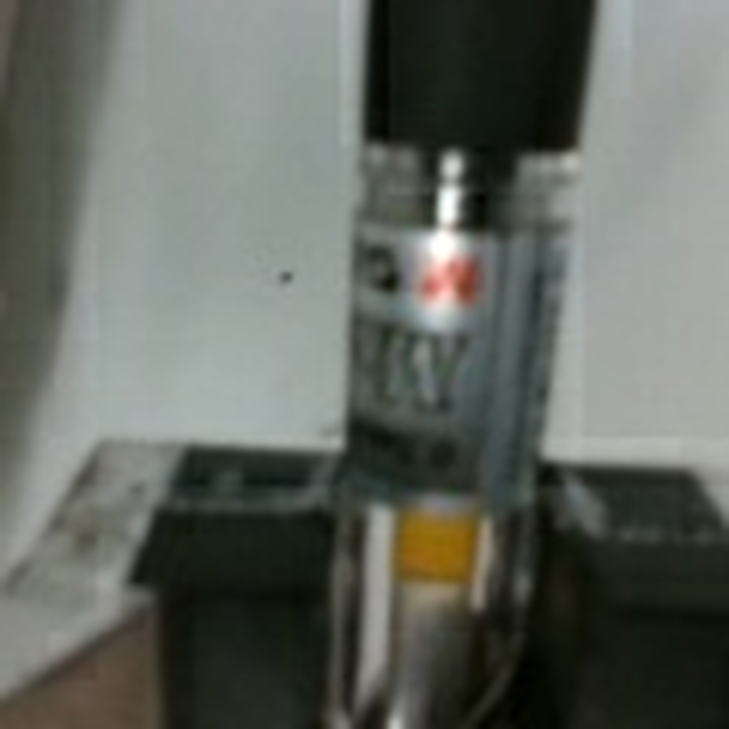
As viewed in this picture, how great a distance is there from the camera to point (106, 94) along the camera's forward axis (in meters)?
0.213

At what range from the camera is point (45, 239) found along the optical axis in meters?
0.228

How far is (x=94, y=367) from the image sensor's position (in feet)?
0.797

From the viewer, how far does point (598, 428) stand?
9.25 inches

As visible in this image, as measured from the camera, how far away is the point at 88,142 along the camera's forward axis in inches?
8.56

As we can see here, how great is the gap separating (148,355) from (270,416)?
0.035 metres

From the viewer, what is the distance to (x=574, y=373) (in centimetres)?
22.9

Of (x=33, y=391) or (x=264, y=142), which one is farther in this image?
(x=33, y=391)

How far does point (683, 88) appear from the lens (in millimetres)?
198

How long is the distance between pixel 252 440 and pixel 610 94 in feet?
0.407

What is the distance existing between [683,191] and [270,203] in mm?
95

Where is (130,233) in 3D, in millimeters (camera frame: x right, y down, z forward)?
(-64, -39, 226)

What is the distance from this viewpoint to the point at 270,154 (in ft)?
0.704

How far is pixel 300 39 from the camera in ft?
0.666

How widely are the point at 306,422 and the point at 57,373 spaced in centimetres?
6.7

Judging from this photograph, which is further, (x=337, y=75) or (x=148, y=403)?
(x=148, y=403)

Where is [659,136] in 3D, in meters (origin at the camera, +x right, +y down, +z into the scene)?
(0.058, -0.056, 0.203)

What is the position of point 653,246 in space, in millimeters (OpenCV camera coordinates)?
(60, -34, 213)

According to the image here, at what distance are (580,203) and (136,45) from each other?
106 mm

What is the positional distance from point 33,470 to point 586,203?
0.166m

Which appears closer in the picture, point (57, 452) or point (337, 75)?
point (337, 75)
